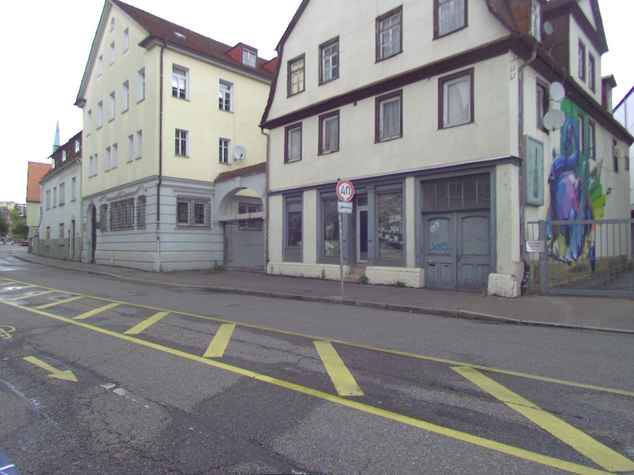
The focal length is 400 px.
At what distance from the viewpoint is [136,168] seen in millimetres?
19776

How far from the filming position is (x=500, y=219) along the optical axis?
1106 centimetres

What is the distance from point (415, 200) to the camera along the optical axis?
12.7m

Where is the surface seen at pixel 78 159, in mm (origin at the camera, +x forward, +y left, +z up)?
(26535, 16705, 5336)

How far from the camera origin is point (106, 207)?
2330 centimetres

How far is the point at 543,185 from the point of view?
12.2 metres

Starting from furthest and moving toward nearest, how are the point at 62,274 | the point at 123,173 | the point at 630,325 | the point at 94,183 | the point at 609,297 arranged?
the point at 94,183
the point at 123,173
the point at 62,274
the point at 609,297
the point at 630,325

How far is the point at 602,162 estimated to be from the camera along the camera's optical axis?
17834mm

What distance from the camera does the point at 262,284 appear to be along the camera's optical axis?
1395cm

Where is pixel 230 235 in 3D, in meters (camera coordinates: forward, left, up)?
(21.45, 4.77, 0.10)

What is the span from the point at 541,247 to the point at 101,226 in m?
23.1

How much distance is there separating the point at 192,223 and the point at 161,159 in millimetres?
3444

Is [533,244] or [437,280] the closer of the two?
[533,244]

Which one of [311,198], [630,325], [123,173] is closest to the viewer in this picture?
[630,325]

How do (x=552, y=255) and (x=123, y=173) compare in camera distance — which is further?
(x=123, y=173)

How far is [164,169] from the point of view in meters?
18.6

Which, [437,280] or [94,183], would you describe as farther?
[94,183]

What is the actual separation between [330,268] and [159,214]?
29.9ft

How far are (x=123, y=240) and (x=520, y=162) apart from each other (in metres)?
19.2

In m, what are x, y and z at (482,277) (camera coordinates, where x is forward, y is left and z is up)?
(11.60, -4.66, -1.10)

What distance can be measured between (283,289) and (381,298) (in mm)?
3370

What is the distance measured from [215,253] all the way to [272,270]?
499 centimetres

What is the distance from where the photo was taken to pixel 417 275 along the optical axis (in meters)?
12.5
